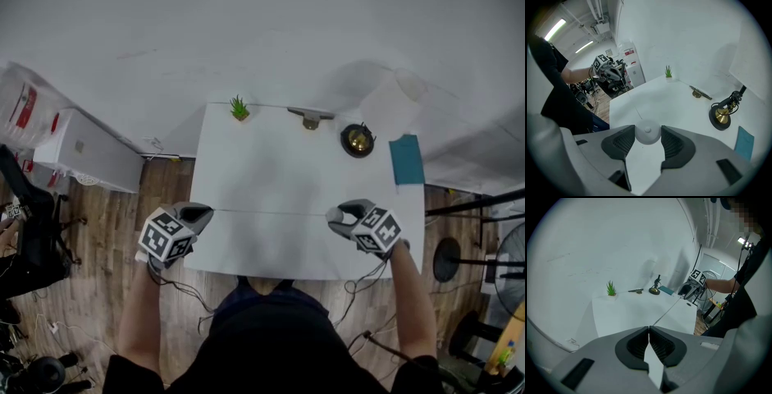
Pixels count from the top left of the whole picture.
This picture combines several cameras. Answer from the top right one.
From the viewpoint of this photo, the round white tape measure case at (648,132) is 9.3 centimetres away.
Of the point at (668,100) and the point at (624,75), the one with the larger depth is the point at (624,75).
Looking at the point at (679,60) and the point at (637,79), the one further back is the point at (637,79).
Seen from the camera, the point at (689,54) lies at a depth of 26.7 centimetres.
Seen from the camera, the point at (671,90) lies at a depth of 39.2 centimetres.
